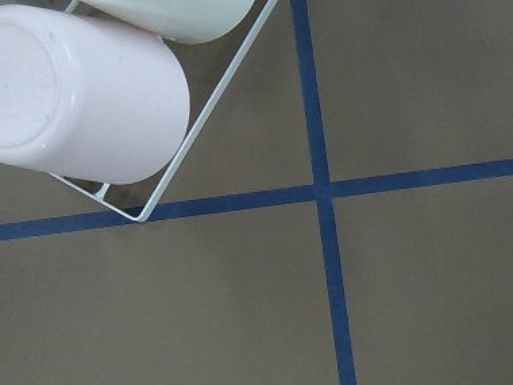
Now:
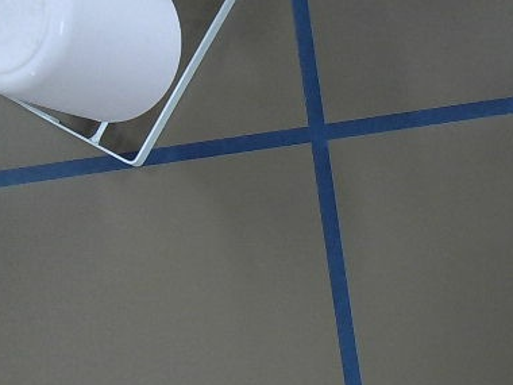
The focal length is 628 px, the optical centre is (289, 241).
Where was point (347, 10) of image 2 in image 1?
[353, 70]
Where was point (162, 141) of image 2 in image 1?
[167, 197]
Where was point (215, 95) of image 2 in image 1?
[221, 152]
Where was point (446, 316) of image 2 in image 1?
[450, 378]
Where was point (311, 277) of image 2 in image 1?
[314, 336]
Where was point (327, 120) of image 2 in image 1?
[332, 179]
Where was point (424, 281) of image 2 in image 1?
[429, 342]
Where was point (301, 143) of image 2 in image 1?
[306, 201]
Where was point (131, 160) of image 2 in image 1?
[135, 215]
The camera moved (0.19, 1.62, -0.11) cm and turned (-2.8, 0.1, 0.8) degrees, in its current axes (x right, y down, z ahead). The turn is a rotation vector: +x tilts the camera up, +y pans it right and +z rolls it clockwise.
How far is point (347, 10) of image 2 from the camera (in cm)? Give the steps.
In image 1: (353, 70)
Lens distortion: small
Corrected for the turn = (353, 70) rotated by (2.8, -0.1, -0.8) degrees = (350, 36)
Disparity in y = 36 − 10 = 26 px
Pixels from centre = 36 − 241 = -205 px
Depth = (focal length × move down − pixels from centre × move ahead) / disparity = (628 × 1.62 − (-205) × (-0.11)) / 26 = (1017.36 − 22.55) / 26 = 994.81 / 26 = 38.3 cm
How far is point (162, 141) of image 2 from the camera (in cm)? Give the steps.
In image 1: (167, 197)
Lens distortion: small
Corrected for the turn = (167, 197) rotated by (2.8, -0.1, -0.8) degrees = (164, 168)
Disparity in y = 168 − 141 = 27 px
Pixels from centre = 168 − 241 = -73 px
Depth = (focal length × move down − pixels from centre × move ahead) / disparity = (628 × 1.62 − (-73) × (-0.11)) / 27 = (1017.36 − 8.03) / 27 = 1009.33 / 27 = 37.4 cm
